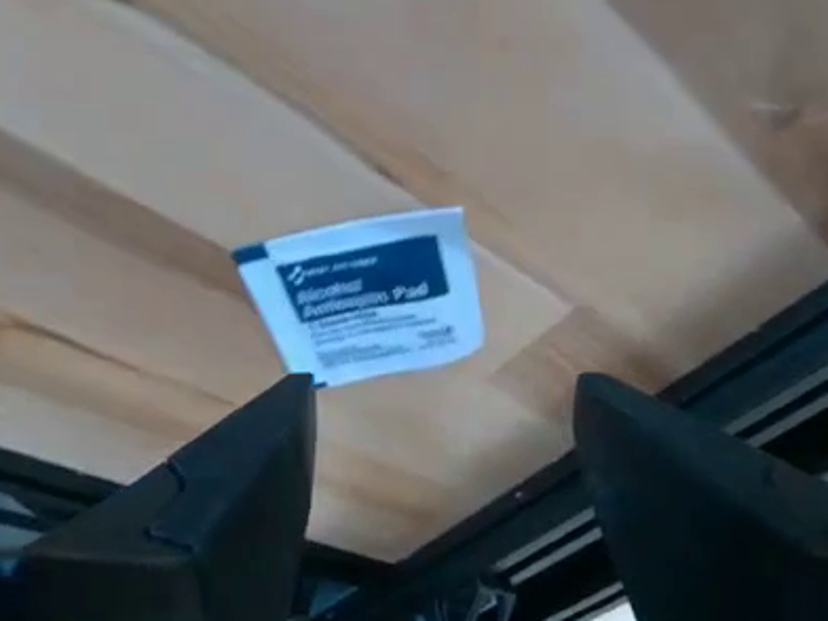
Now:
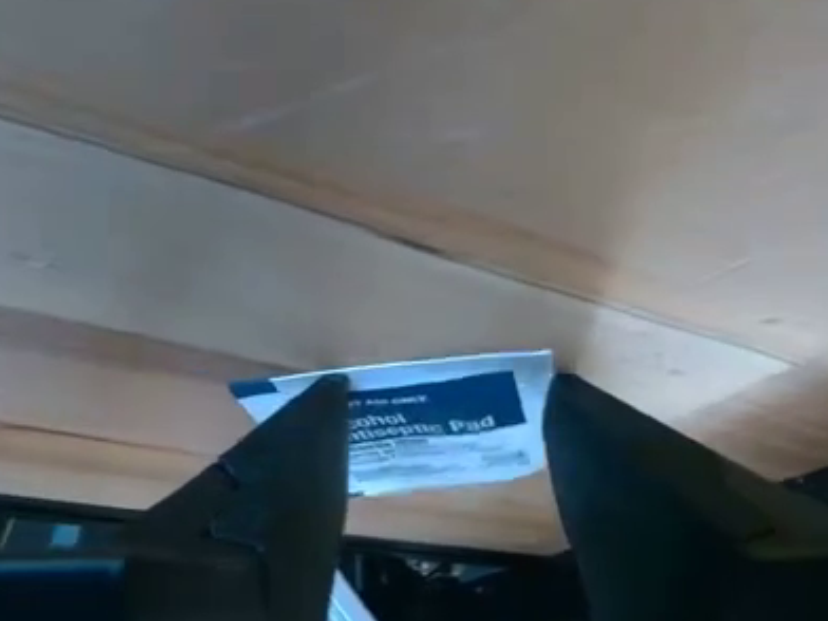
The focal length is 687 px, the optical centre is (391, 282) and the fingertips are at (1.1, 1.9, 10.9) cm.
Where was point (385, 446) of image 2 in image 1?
[345, 322]
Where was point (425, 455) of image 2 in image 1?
[376, 332]
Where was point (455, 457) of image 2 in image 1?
[398, 334]
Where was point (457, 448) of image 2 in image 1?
[400, 323]
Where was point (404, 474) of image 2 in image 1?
[359, 358]
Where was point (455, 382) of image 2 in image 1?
[397, 244]
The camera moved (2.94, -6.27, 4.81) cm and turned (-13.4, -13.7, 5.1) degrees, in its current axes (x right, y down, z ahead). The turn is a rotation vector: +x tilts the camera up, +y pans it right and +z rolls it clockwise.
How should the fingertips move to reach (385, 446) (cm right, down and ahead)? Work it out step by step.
Same point in image 1: (345, 322)
Lens distortion: small
Corrected for the turn = (345, 322) rotated by (13.4, 13.7, -5.1) degrees = (508, 155)
Shift in y = 155 − 446 = -291 px
Pixels from centre = 155 − 282 = -127 px
Depth = (focal length × move down − pixels from centre × move ahead) / shift = (687 × (-6.27) − (-127) × 4.81) / (-291) = (-4307.49 − (-610.87)) / (-291) = -3696.62 / (-291) = 12.7 cm
Right of the camera = (x − centre x) × depth / focal length = (385 − 391) × 12.7 / 687 = -0.1 cm
Down from the camera = (y − centre y) × depth / focal length = (446 − 282) × 12.7 / 687 = 3.0 cm
Offset = (right, down, depth) − fingertips = (-0.1, 3.0, 12.7) − (1.1, 1.9, 10.9) = (-1.2, 1.1, 1.8) cm
Between the fingers? maybe
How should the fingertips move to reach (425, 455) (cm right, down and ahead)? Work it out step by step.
Same point in image 1: (376, 332)
Lens distortion: small
Corrected for the turn = (376, 332) rotated by (13.4, 13.7, -5.1) degrees = (541, 163)
Shift in y = 163 − 455 = -292 px
Pixels from centre = 163 − 282 = -119 px
Depth = (focal length × move down − pixels from centre × move ahead) / shift = (687 × (-6.27) − (-119) × 4.81) / (-292) = (-4307.49 − (-572.39)) / (-292) = -3735.1 / (-292) = 12.8 cm
Right of the camera = (x − centre x) × depth / focal length = (425 − 391) × 12.8 / 687 = 0.6 cm
Down from the camera = (y − centre y) × depth / focal length = (455 − 282) × 12.8 / 687 = 3.2 cm
Offset = (right, down, depth) − fingertips = (0.6, 3.2, 12.8) − (1.1, 1.9, 10.9) = (-0.5, 1.3, 1.9) cm
Between the fingers? no
